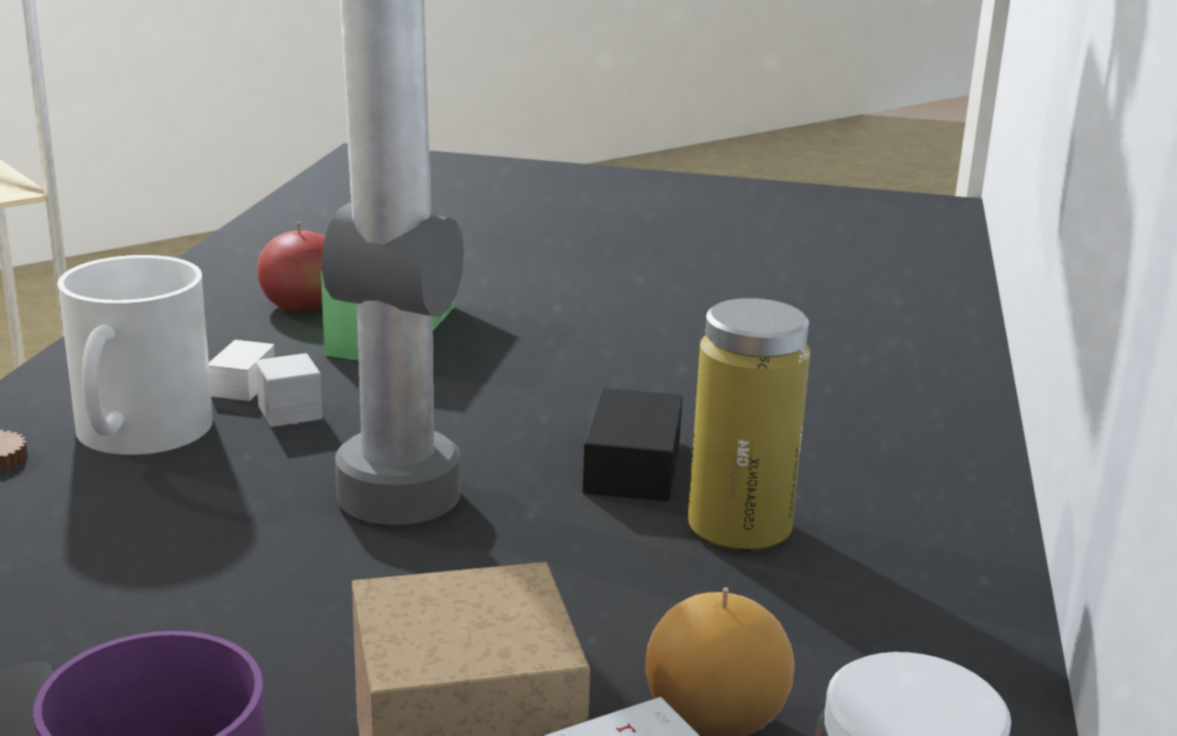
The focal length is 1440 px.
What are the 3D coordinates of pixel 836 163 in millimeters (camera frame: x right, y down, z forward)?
(764, -630, 4441)

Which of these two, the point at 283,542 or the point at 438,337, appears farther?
the point at 438,337

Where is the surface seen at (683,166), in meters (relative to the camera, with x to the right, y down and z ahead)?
(0.287, -0.605, 4.342)

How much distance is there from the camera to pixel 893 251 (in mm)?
1393

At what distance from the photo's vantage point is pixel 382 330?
32.94 inches

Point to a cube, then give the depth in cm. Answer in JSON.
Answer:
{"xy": [289, 390], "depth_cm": 98.8}

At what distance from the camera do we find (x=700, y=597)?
0.69 metres

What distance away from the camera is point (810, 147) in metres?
4.61

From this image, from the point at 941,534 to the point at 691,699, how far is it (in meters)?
0.28

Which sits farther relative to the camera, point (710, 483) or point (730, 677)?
point (710, 483)

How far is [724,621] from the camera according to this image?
674mm

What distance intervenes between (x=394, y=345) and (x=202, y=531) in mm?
163

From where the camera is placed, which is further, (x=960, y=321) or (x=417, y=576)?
(x=960, y=321)

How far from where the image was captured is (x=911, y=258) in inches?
54.21

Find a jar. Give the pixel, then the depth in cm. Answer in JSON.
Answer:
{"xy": [748, 423], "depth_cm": 82.1}

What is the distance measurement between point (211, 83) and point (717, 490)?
2940mm

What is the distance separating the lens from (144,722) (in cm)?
63.1

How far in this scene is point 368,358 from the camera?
848mm

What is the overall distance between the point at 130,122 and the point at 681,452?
9.056ft
